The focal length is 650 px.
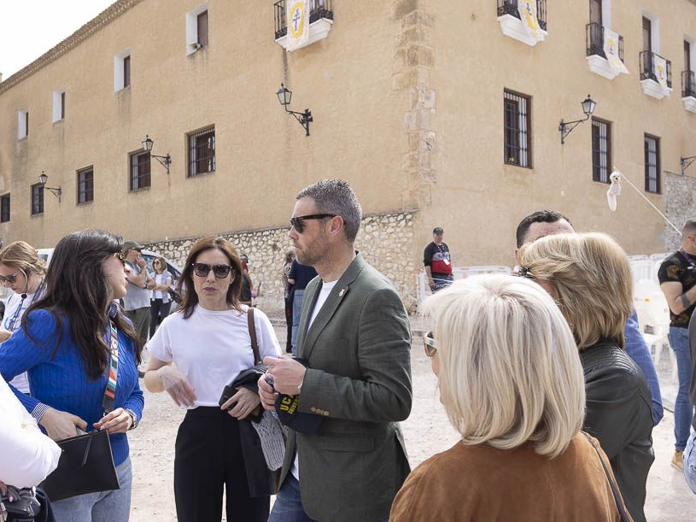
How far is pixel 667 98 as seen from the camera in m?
18.8

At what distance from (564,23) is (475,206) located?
5363 mm

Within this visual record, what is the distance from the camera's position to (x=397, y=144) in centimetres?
1231

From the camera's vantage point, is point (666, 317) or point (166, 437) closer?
point (166, 437)

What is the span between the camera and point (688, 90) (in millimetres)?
19620

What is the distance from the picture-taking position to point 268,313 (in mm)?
15052

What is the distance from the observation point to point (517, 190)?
13918 millimetres

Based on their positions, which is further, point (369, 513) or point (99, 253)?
point (99, 253)

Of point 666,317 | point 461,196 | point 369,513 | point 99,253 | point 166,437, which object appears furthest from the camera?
point 461,196

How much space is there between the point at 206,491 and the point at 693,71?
21.3 m

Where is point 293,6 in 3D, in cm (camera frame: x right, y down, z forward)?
(-118, -543, 1392)

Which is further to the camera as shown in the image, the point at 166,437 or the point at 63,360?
the point at 166,437

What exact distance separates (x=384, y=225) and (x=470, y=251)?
5.92 ft

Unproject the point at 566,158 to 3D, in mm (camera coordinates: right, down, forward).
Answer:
(4905, -2307, 15104)

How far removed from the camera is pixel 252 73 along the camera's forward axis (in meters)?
15.0

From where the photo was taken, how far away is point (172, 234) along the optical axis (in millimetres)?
17078

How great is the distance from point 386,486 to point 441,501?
0.94 meters

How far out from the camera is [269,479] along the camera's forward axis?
102 inches

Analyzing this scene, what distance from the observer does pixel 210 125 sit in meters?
16.1

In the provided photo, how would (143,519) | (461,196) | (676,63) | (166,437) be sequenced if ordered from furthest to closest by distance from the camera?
1. (676,63)
2. (461,196)
3. (166,437)
4. (143,519)

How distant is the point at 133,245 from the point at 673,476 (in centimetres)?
563

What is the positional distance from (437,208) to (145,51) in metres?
10.7

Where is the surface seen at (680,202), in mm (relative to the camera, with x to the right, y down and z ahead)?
(9417, -1645, 19276)
